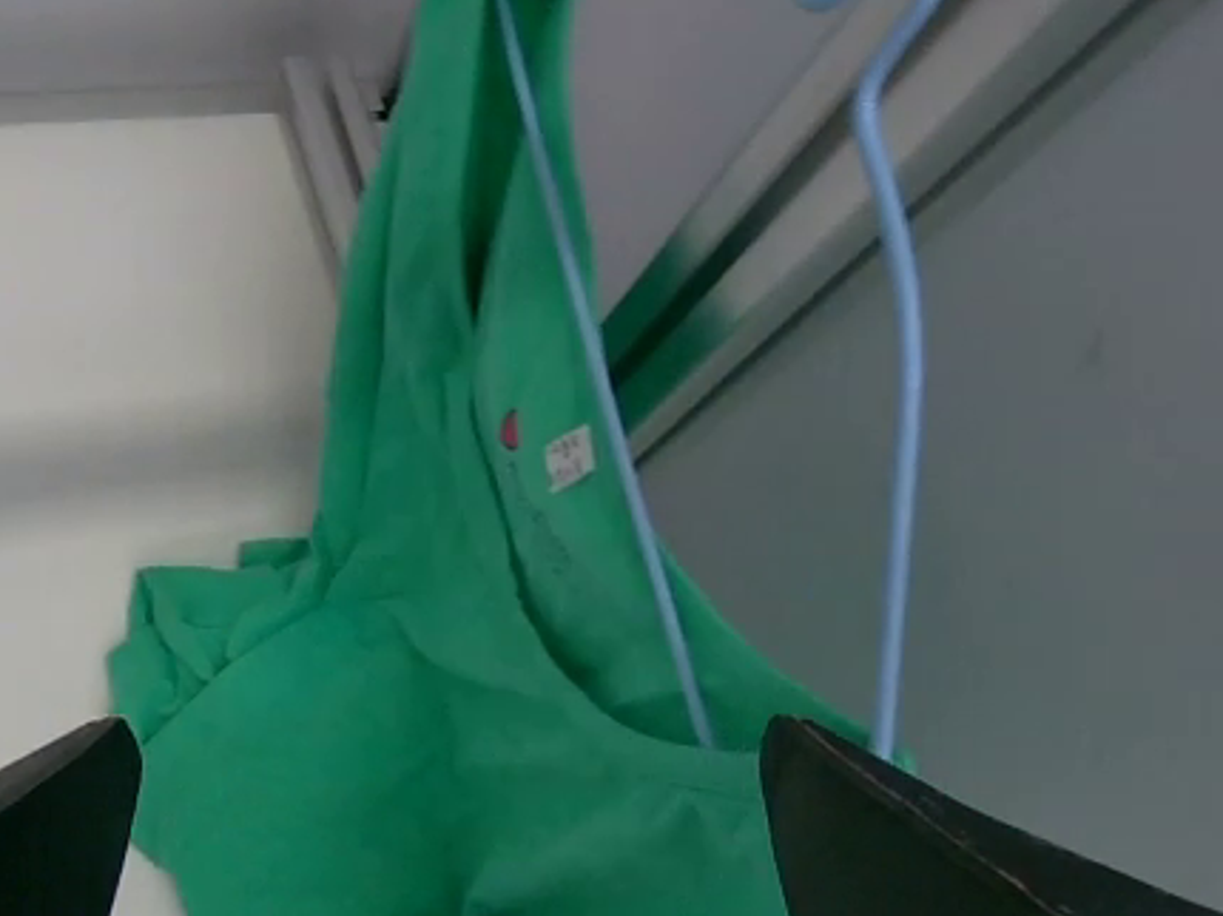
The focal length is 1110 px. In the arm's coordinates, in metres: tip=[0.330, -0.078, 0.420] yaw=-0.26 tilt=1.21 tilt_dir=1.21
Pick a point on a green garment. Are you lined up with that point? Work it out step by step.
Green garment: at (465, 863)
Going straight down, the gripper lands at: (223, 906)
Gap right in the picture: about 0.098 m
Gap up in the picture: about 0.017 m
Picture right, in the arm's axes = (cos(yaw), sin(yaw)) = (cos(-0.26), sin(-0.26)) = (0.966, -0.257)
Picture up, in the arm's axes = (-sin(yaw), cos(yaw)) = (0.257, 0.966)
Move = gap right * picture right + gap up * picture up = 0.098 * (0.966, -0.257) + 0.017 * (0.257, 0.966) = (0.099, -0.009) m
New position = tip + move = (0.330, -0.078) + (0.099, -0.009) = (0.429, -0.087) m
Length of the move = sqrt(0.099^2 + (-0.009)^2) = 0.099 m
Lined up (within 0.02 m)? 0.099 >= 0.02, so no
